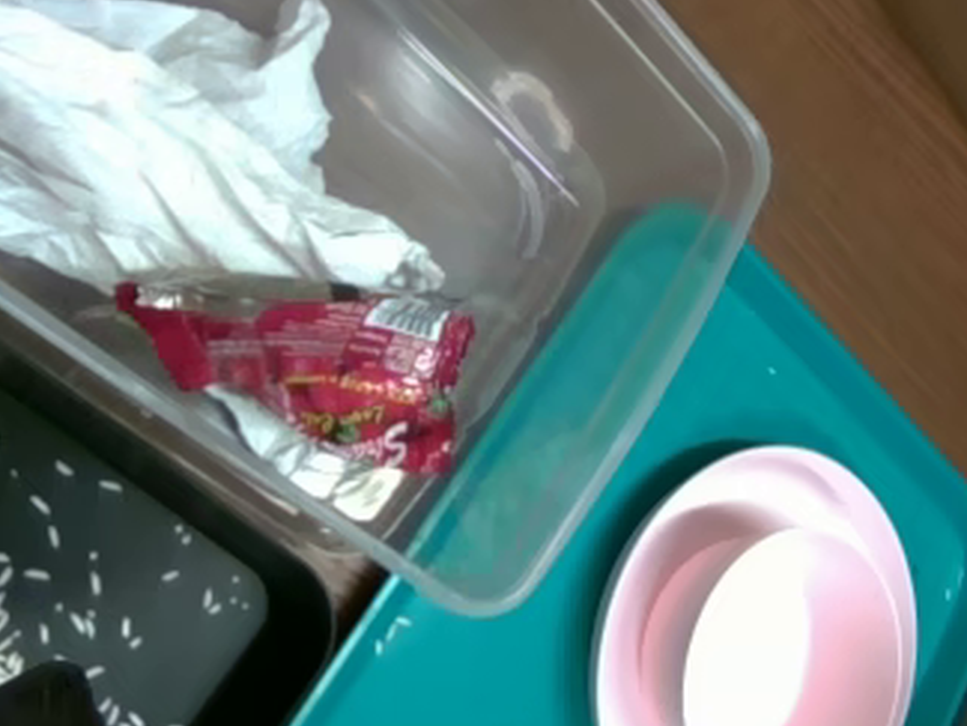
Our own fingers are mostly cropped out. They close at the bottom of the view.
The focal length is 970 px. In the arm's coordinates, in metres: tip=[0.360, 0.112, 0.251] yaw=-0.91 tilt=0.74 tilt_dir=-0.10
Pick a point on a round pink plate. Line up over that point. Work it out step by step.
Round pink plate: pixel (765, 491)
Going straight down, the gripper lands at: (145, 511)
Offset right in the picture ≈ 0.256 m
Offset up in the picture ≈ 0.000 m
Picture right, in the arm's axes = (cos(yaw), sin(yaw)) = (cos(-0.91), sin(-0.91)) = (0.614, -0.790)
Picture up, in the arm's axes = (-sin(yaw), cos(yaw)) = (0.790, 0.614)
Move = offset right × picture right + offset up × picture up = 0.256 × (0.614, -0.790) + 0.000 × (0.790, 0.614) = (0.157, -0.202) m
Target = tip + move = (0.360, 0.112) + (0.157, -0.202) = (0.517, -0.090) m
Distance to move = √(0.157² + (-0.202)²) = 0.256 m
Lined up before the move (within 0.02 m)? 0.256 ≥ 0.02, so no
